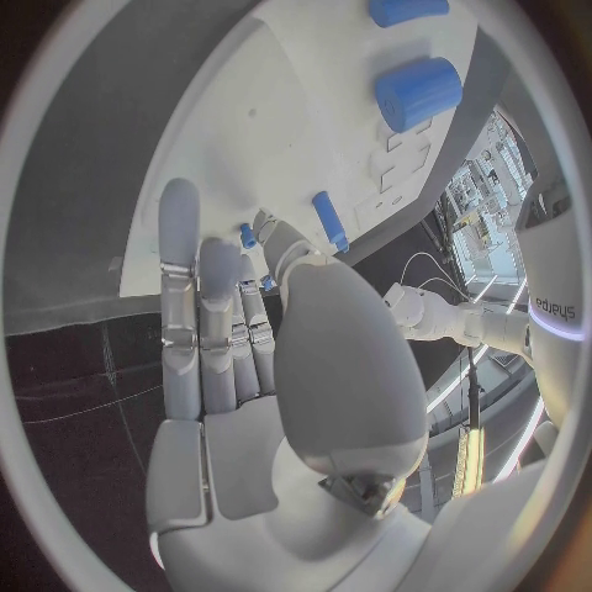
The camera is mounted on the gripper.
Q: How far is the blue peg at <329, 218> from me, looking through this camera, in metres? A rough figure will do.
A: Roughly 0.14 metres.
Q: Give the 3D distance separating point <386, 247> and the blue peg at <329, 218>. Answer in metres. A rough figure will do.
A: ~0.73 metres
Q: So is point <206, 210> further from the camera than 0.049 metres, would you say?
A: yes
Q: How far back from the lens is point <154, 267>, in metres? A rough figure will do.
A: Estimated at 0.13 metres.
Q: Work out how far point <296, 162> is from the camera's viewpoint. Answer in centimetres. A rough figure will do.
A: 12 centimetres.
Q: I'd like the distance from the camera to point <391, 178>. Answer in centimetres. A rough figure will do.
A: The depth is 15 centimetres.
